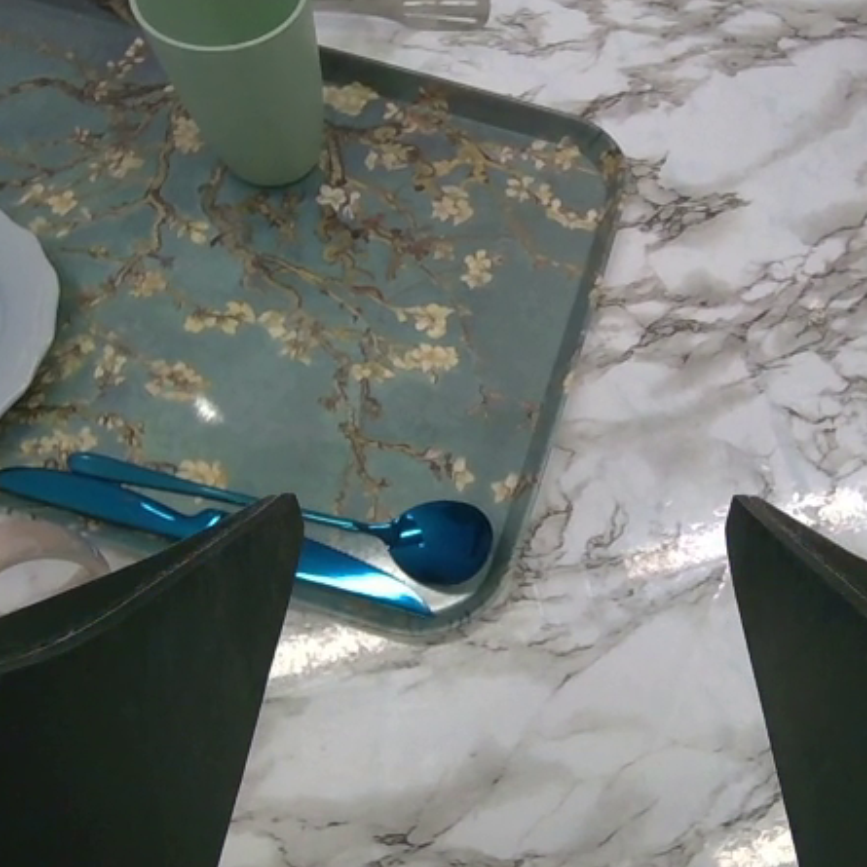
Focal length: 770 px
Quick one, camera's view: which side of the green cup is closer to the gripper, right or left? right
If an object sitting exactly at the photo's centre swapped places with the green cup, which way would that object move, left or right? left
